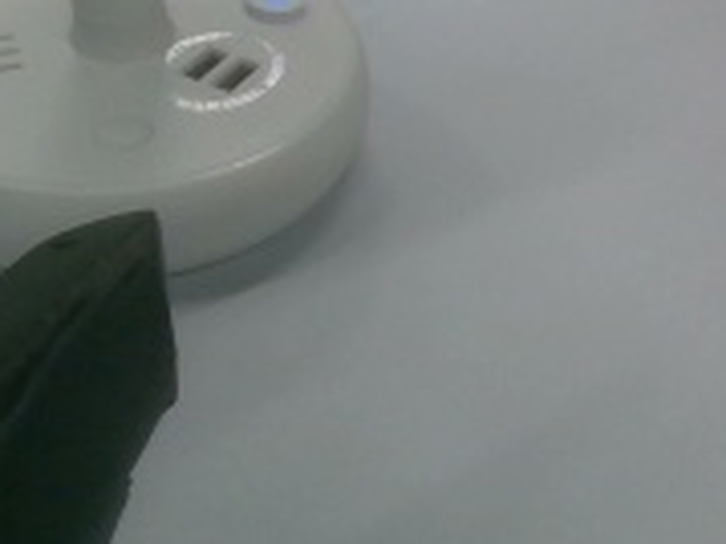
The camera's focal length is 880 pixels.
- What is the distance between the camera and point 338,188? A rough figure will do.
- 23cm
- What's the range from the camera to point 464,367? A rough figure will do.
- 19cm
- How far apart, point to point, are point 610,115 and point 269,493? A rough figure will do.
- 15cm
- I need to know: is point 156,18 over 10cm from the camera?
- Yes
